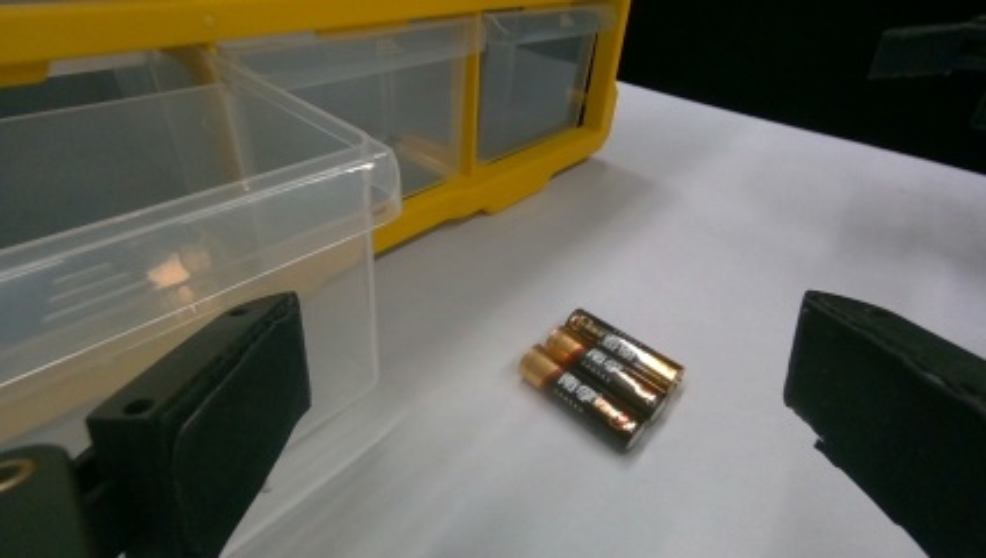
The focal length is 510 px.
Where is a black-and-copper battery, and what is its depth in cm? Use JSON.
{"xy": [603, 412], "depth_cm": 17.4}
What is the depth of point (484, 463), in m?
0.166
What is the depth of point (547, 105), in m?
0.315
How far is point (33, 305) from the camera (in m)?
0.069
